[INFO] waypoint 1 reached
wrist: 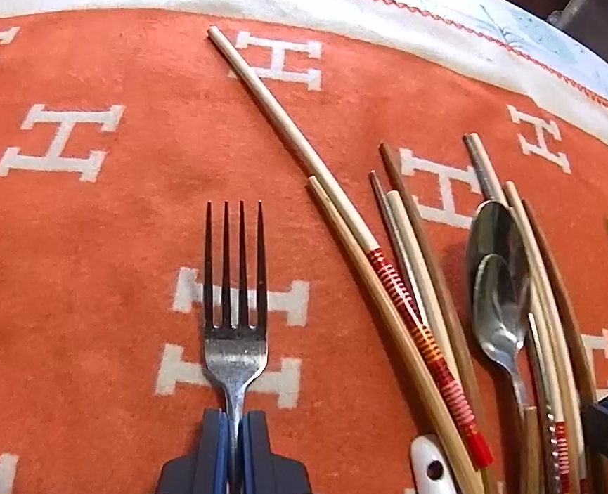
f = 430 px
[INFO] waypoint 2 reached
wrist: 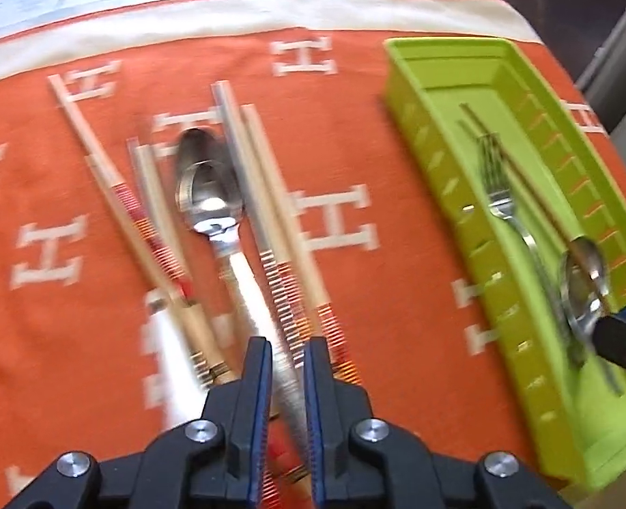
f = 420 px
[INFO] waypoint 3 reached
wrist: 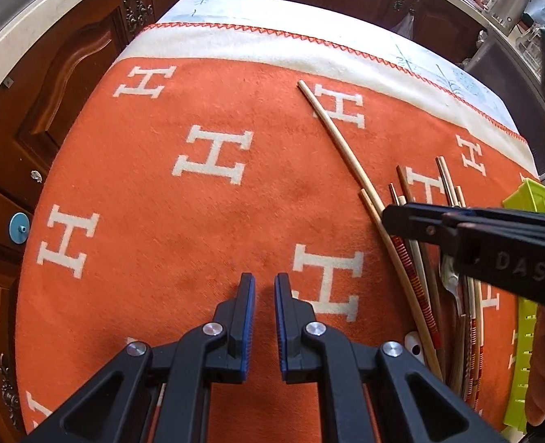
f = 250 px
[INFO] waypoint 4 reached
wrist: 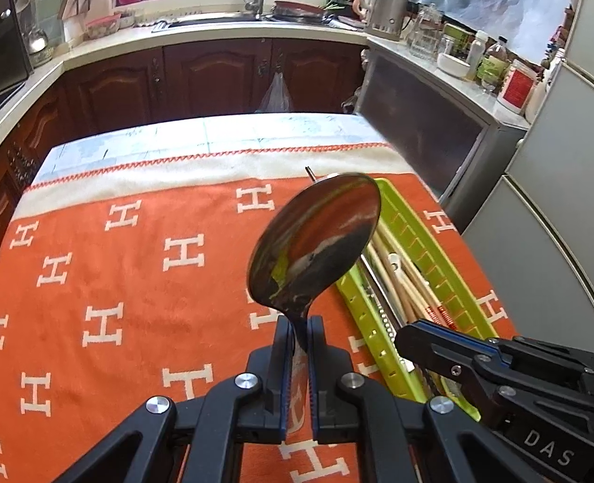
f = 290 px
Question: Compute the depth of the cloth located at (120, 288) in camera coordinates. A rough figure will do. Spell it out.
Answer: Twenty-six centimetres

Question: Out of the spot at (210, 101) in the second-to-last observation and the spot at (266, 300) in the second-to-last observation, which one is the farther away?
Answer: The spot at (210, 101) in the second-to-last observation

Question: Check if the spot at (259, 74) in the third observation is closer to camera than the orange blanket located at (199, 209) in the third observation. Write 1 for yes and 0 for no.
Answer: 0

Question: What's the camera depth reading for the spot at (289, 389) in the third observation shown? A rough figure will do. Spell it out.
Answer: Twelve centimetres

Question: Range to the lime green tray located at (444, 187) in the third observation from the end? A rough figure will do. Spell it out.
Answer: Twenty-five centimetres

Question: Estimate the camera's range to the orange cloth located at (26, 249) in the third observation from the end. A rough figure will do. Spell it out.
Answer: Twenty-two centimetres

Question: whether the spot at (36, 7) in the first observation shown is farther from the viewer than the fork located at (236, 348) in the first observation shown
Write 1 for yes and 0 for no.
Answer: 1

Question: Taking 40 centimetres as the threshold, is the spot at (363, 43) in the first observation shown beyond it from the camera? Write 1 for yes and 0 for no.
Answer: 0

